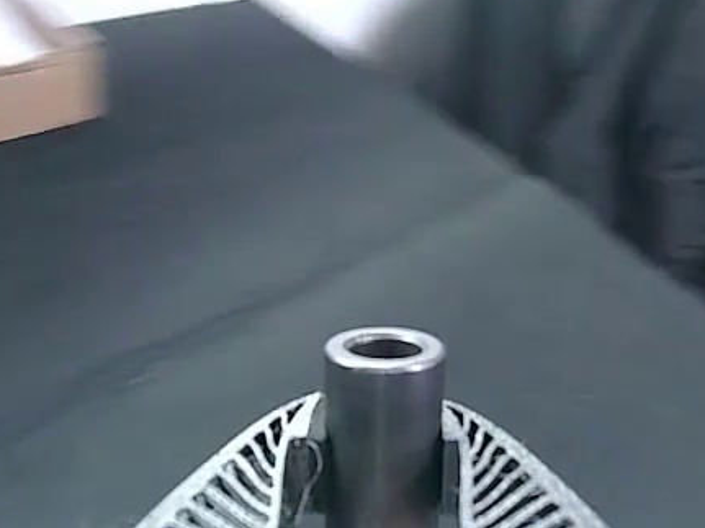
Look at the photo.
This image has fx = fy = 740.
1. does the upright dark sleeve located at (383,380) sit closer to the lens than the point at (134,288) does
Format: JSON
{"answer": true}
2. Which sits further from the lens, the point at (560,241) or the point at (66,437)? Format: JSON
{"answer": "point at (560,241)"}
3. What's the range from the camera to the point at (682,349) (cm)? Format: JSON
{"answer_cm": 44.3}
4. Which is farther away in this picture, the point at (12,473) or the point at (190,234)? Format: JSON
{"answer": "point at (190,234)"}
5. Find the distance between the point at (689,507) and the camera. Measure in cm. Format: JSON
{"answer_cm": 35.5}
